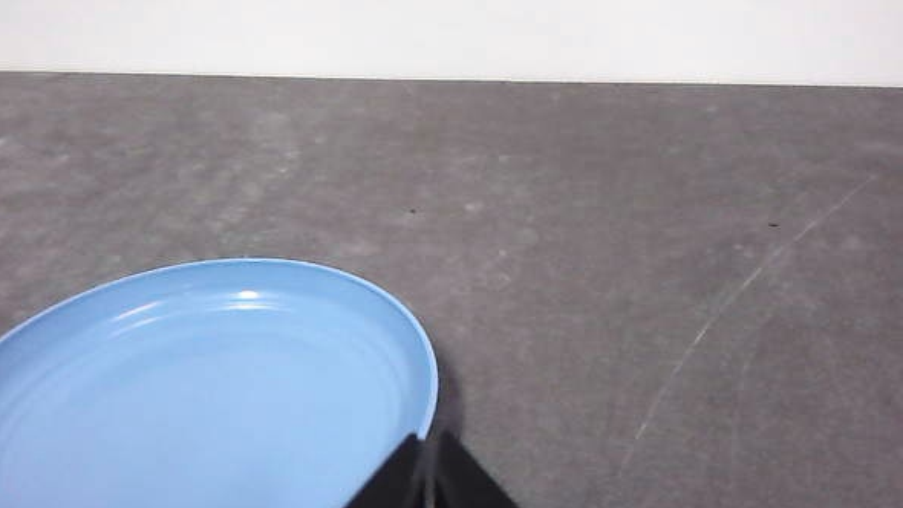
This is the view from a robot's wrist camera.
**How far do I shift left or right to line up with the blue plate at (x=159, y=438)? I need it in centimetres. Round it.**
left: 11 centimetres

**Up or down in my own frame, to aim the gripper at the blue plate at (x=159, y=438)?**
down

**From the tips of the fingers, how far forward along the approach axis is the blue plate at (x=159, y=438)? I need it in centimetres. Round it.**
14 centimetres

